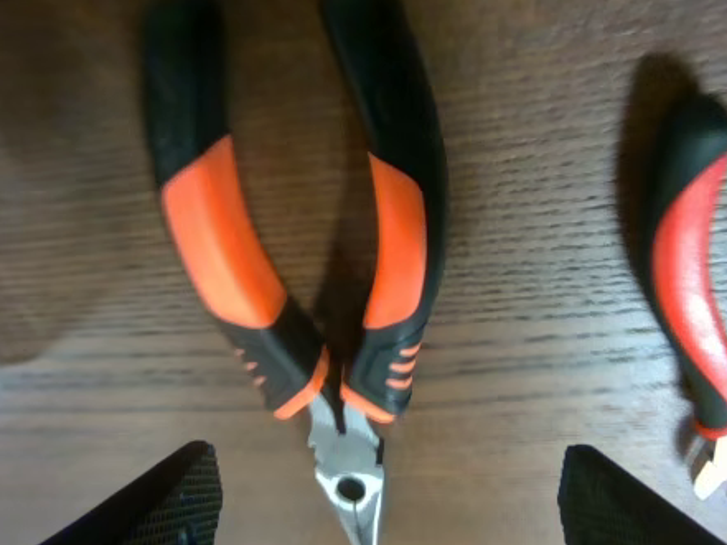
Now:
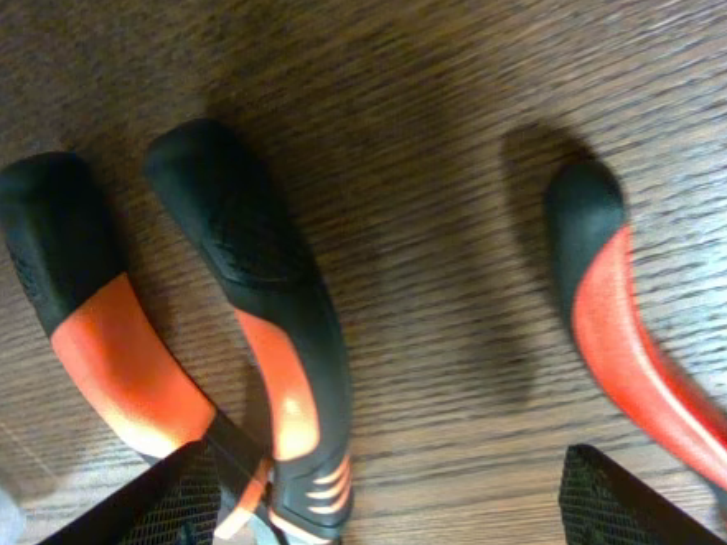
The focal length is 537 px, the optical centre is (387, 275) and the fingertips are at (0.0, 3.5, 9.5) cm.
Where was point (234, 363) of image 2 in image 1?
[304, 235]
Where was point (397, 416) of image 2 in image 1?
[448, 309]
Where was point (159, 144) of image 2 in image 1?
out of view
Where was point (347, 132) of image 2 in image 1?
[504, 24]
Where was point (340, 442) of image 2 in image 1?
[424, 319]
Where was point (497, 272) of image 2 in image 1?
[585, 183]
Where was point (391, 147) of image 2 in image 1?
[537, 48]
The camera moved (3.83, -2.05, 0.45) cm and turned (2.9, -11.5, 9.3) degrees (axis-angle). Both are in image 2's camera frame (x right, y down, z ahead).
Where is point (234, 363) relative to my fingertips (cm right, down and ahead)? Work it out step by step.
Match in image 1: (304, 235)
Lens distortion: small
With the camera's turn undone = (304, 235) rotated by (-2.9, 11.5, -9.3) degrees = (409, 268)
Shift in x = 409 - 234 = 175 px
Pixels from centre = 409 - 387 = 22 px
Depth = (focal length × move right - pixels from centre × move ahead) / shift = (537 × 3.83 - 22 × 0.45) / 175 = (2056.71 - 9.9) / 175 = 2046.81 / 175 = 11.7 cm
Right of the camera = (x - centre x) × depth / focal length = (234 - 387) × 11.7 / 537 = -3.3 cm
Down from the camera = (y - centre y) × depth / focal length = (363 - 275) × 11.7 / 537 = 1.9 cm
Offset = (right, down, depth) - fingertips = (-3.3, 1.9, 11.7) - (0.0, 3.5, 9.5) = (-3.3, -1.6, 2.2) cm
Would closing now pinch that exact spot? no
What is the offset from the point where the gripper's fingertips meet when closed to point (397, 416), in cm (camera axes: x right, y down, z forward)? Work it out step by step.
Match in image 1: (448, 309)
Lens distortion: small
With the camera's turn undone = (448, 309) rotated by (-2.9, 11.5, -9.3) degrees = (569, 319)
Shift in x = 569 - 397 = 172 px
Pixels from centre = 569 - 387 = 182 px
Depth = (focal length × move right - pixels from centre × move ahead) / shift = (537 × 3.83 - 182 × 0.45) / 172 = (2056.71 - 81.9) / 172 = 1974.81 / 172 = 11.5 cm
Right of the camera = (x - centre x) × depth / focal length = (397 - 387) × 11.5 / 537 = 0.2 cm
Down from the camera = (y - centre y) × depth / focal length = (416 - 275) × 11.5 / 537 = 3.0 cm
Offset = (right, down, depth) - fingertips = (0.2, 3.0, 11.5) - (0.0, 3.5, 9.5) = (0.2, -0.5, 2.0) cm
Would closing now pinch that exact spot? no
